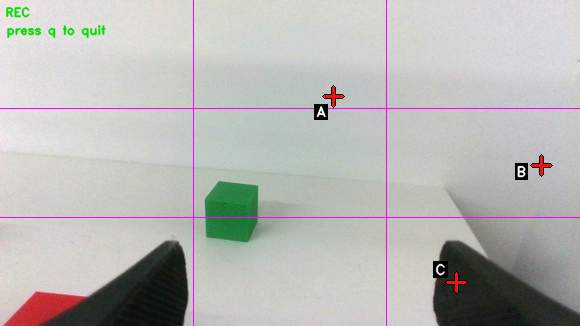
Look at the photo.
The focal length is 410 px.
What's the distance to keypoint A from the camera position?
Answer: 60.8 cm.
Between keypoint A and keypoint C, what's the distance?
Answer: 52.0 cm.
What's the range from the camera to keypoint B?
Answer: 63.0 cm.
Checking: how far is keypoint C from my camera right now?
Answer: 10.6 cm.
